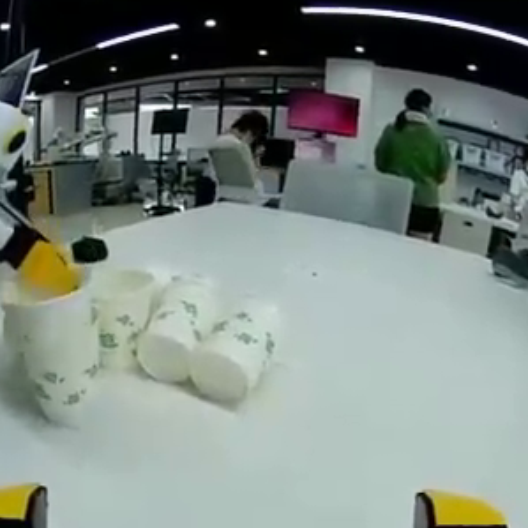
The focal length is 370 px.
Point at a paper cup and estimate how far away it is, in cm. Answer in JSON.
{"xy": [232, 362], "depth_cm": 28.8}
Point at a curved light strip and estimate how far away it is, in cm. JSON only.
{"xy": [318, 9], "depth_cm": 269.3}
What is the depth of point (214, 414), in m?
0.299
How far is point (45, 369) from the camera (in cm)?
24.1
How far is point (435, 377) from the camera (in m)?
0.358
